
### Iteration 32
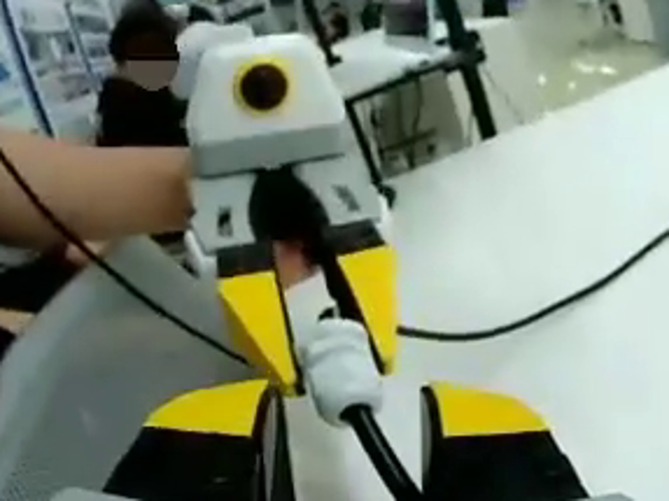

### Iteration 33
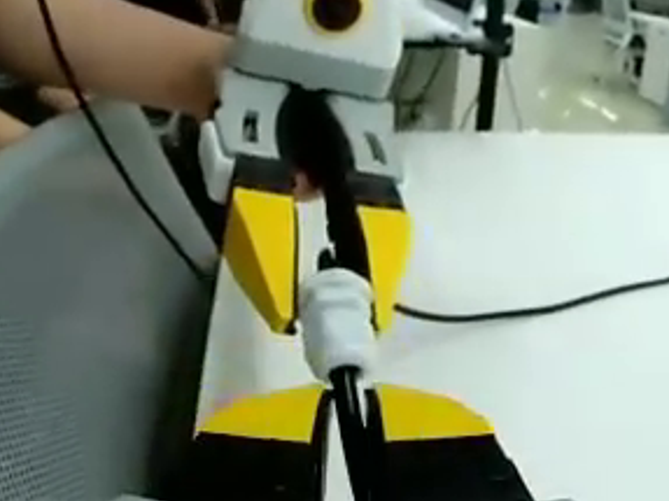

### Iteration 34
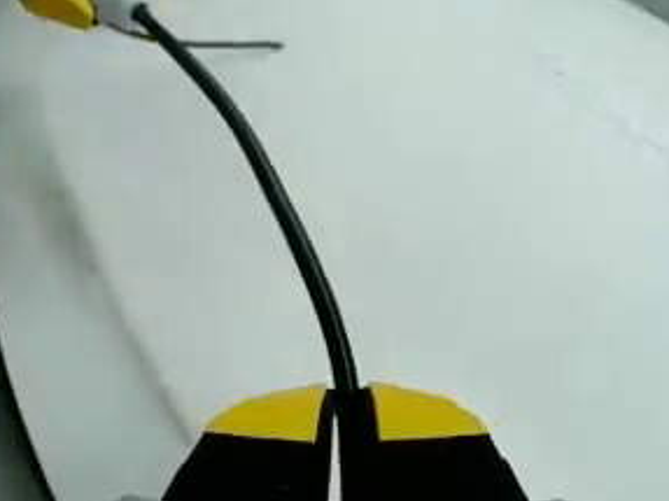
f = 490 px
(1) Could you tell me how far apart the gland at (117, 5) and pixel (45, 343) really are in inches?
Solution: 6.5 inches
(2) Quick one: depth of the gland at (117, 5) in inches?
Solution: 7.1 inches
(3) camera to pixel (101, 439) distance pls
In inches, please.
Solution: 7.6 inches
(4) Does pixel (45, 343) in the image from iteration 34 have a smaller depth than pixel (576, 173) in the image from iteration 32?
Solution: yes
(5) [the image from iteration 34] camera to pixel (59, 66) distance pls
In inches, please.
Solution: 14.4 inches
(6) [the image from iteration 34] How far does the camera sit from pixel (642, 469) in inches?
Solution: 8.3 inches
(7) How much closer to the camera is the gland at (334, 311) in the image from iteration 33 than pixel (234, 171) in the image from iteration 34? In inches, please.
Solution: 7.1 inches
